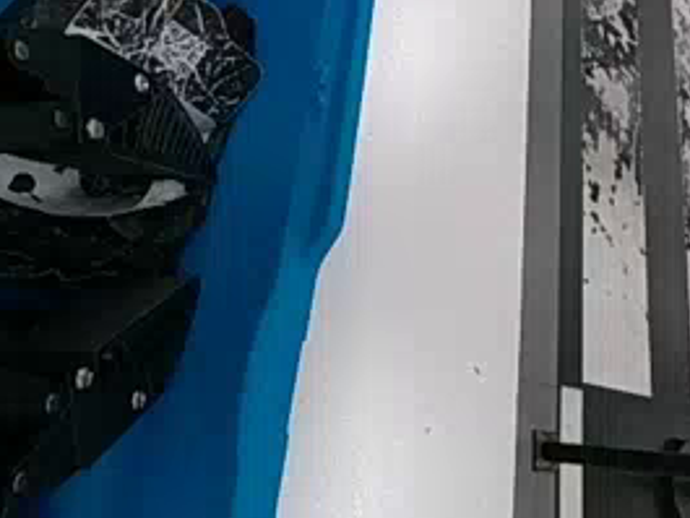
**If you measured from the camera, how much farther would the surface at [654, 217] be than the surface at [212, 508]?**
1.86 m

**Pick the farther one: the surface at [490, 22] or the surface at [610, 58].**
the surface at [610, 58]

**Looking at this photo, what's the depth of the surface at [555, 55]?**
1.79 m

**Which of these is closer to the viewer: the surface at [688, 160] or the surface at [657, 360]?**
the surface at [657, 360]

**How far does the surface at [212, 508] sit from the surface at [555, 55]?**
1.94 m

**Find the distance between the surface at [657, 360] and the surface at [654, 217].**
0.53 m

